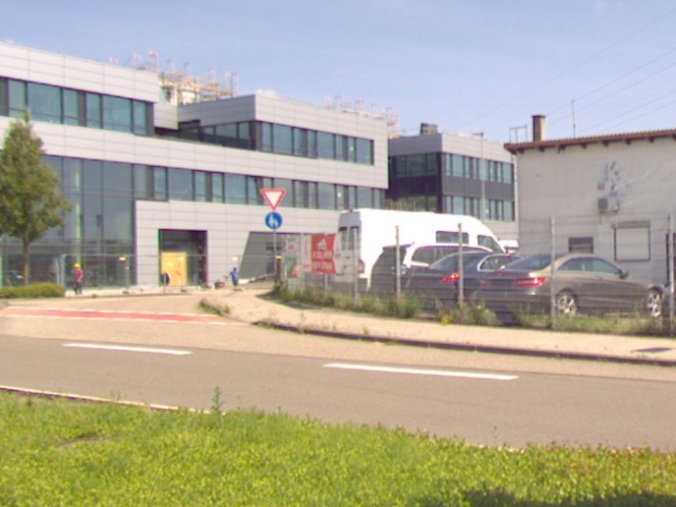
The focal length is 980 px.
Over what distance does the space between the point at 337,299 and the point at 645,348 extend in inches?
470

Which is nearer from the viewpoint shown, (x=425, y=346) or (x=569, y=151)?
(x=425, y=346)

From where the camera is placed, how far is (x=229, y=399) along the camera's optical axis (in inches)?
427

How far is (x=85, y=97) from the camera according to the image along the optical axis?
66.8 m

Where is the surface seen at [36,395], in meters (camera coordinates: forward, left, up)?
(11.72, 3.36, -1.56)

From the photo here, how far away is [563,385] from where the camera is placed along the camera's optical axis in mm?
10963

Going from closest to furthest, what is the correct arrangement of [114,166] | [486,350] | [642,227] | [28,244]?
[486,350] → [642,227] → [28,244] → [114,166]

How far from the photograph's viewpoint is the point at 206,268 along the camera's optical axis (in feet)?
245

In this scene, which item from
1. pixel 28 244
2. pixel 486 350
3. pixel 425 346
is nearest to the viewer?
pixel 486 350

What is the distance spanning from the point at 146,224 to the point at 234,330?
49424 mm

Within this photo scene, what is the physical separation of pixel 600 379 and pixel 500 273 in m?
6.69

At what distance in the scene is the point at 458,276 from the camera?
18979 mm

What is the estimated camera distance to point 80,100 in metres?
66.6

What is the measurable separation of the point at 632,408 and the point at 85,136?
6130cm

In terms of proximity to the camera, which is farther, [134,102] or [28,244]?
[134,102]

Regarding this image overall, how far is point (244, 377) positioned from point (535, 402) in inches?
171

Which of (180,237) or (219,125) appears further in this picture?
(219,125)

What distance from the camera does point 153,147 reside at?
70683 mm

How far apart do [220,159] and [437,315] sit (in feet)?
191

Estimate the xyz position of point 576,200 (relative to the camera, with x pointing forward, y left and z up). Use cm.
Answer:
(3883, -963, 207)

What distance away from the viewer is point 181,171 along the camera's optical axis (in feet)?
239

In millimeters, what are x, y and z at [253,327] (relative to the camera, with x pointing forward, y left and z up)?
(22541, 1848, -1630)

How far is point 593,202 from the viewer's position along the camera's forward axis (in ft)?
126
